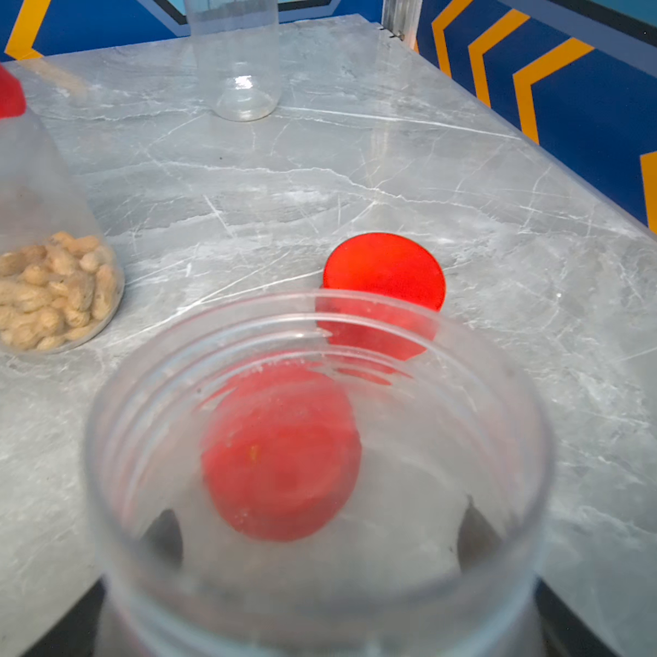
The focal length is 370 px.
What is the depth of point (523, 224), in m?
0.266
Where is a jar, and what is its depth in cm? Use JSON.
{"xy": [395, 566], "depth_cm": 14.5}
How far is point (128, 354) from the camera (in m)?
0.198
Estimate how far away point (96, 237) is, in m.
0.193
